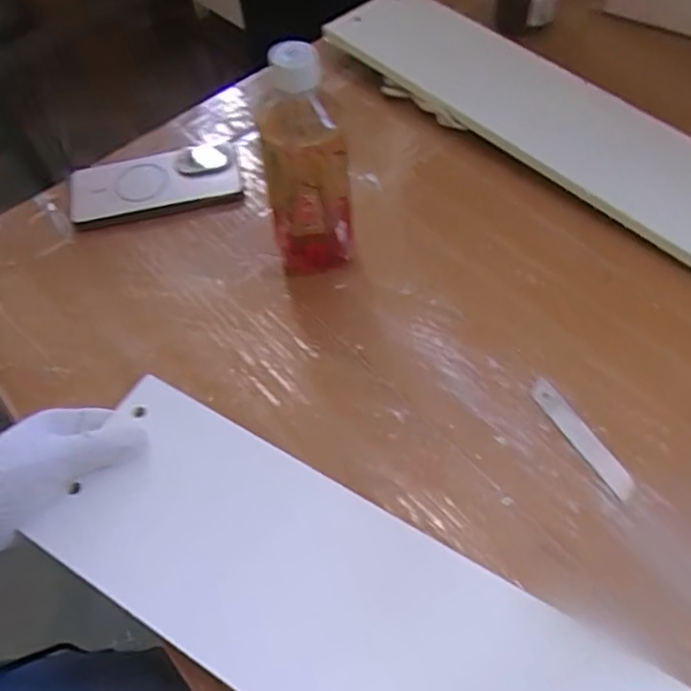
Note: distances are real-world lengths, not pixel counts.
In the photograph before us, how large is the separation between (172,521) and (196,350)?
0.15 m

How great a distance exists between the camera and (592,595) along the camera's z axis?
1.186ft

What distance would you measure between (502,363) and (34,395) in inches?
14.54

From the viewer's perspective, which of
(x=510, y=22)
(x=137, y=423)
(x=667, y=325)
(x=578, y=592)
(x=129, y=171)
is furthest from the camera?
(x=510, y=22)

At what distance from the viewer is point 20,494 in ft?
1.18

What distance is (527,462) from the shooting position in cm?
40.8

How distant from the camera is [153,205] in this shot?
1.837 ft

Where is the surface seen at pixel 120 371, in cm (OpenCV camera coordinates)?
(-18.2, 2.1, 47.5)

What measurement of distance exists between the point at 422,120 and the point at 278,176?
24.1cm

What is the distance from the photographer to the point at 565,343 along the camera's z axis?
47.0cm

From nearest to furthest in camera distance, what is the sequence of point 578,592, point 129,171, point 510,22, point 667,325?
point 578,592 < point 667,325 < point 129,171 < point 510,22

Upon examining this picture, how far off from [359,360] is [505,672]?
233 mm

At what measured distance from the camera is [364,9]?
670 mm

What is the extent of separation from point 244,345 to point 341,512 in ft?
0.54

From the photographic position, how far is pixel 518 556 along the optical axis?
38.7cm

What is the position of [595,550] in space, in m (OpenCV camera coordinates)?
(0.161, 0.132, 0.377)

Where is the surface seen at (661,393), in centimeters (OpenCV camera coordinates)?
(23.6, 3.6, 44.0)

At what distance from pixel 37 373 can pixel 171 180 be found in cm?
22.4

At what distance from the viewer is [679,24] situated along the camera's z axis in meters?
0.68

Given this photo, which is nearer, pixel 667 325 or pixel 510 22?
pixel 667 325

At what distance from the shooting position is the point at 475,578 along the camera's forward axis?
356 mm

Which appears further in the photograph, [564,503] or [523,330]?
[523,330]

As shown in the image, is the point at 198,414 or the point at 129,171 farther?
the point at 129,171
